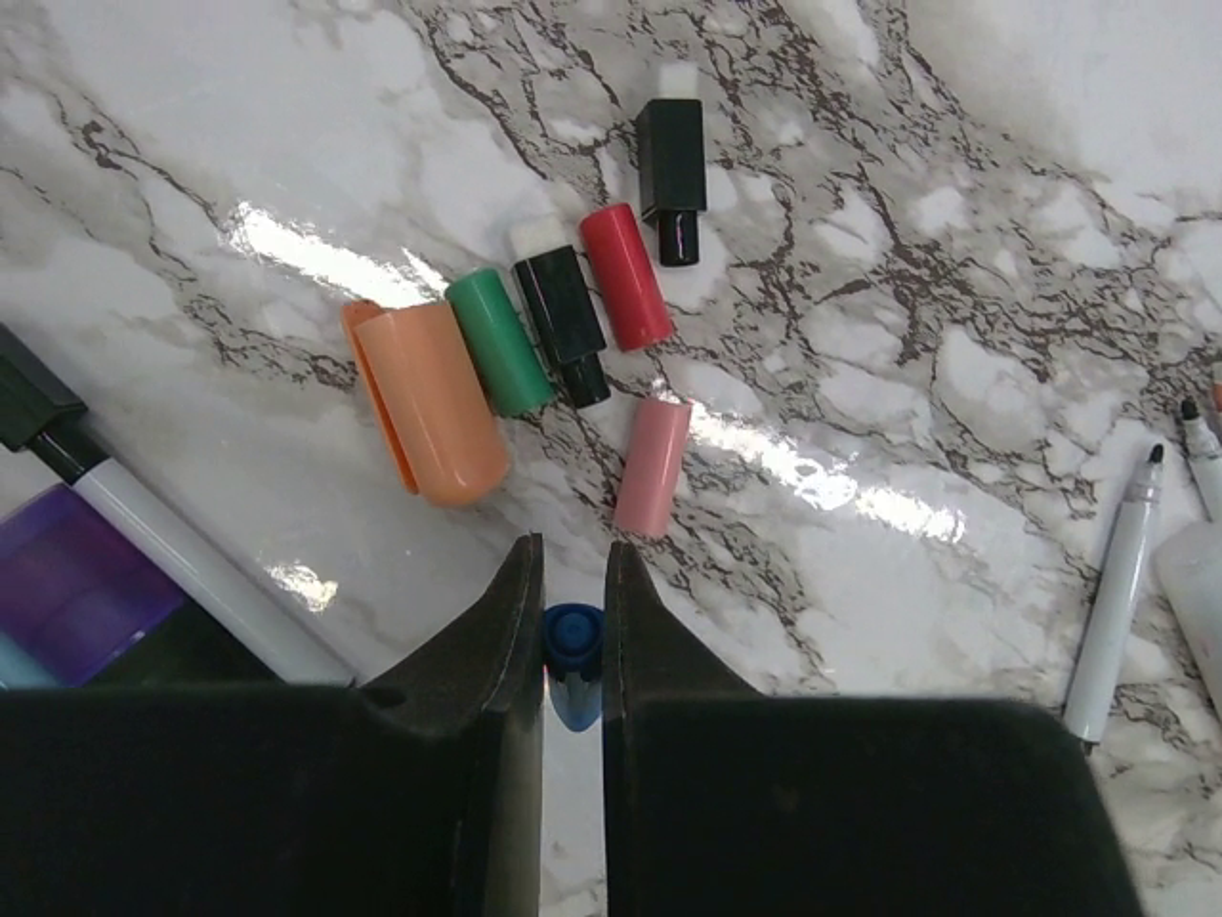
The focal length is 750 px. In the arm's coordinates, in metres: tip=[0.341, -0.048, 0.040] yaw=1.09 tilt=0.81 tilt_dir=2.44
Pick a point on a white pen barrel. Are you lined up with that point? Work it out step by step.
White pen barrel: at (291, 650)
Spot straight below the gripper: (563, 539)
Error right in the image ≈ -0.058 m
Error up in the image ≈ -0.020 m
Image right, in the arm's axes = (cos(yaw), sin(yaw)) = (cos(1.09), sin(1.09)) = (0.462, 0.887)
Image up, in the arm's axes = (-sin(yaw), cos(yaw)) = (-0.887, 0.462)
Move = error right × image right + error up × image up = -0.058 × (0.462, 0.887) + (-0.020) × (-0.887, 0.462) = (-0.009, -0.061) m
Target = tip + move = (0.341, -0.048) + (-0.009, -0.061) = (0.332, -0.109) m
Distance to move = √((-0.009)² + (-0.061)²) = 0.062 m
Lined up (within 0.02 m)? 0.062 ≥ 0.02, so no
